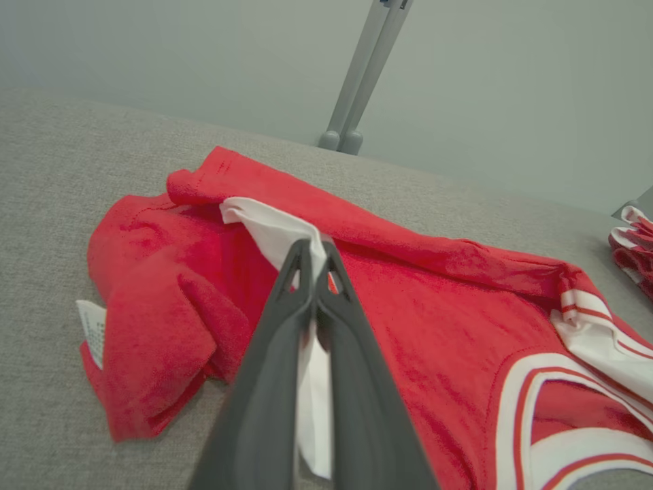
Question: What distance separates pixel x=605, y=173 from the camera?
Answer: approximately 875 mm

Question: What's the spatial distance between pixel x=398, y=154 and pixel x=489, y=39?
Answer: approximately 254 mm

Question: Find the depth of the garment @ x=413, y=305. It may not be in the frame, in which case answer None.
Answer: approximately 204 mm

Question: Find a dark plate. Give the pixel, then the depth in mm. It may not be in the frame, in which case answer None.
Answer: None

